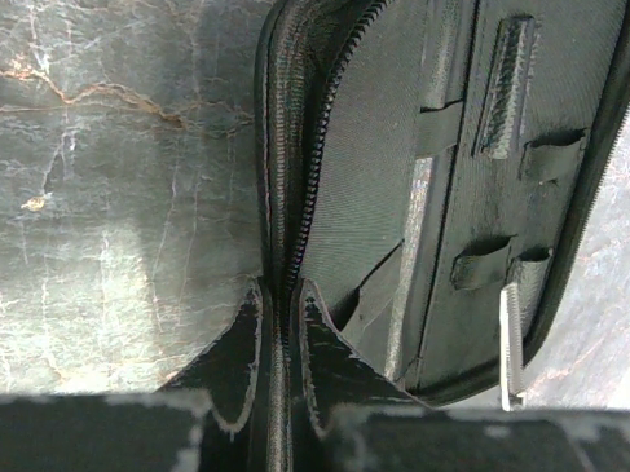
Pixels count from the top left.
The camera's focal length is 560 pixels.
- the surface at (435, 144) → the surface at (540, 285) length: 0.143 m
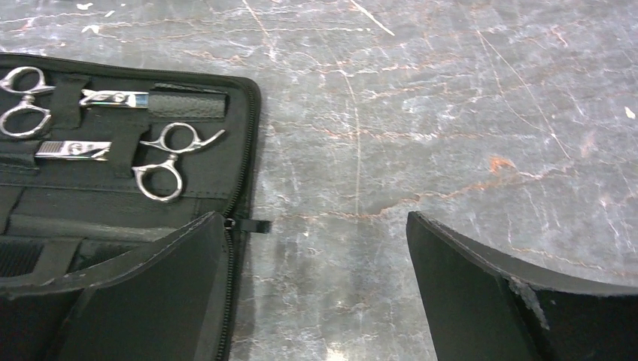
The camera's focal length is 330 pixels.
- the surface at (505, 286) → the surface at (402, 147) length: 0.175 m
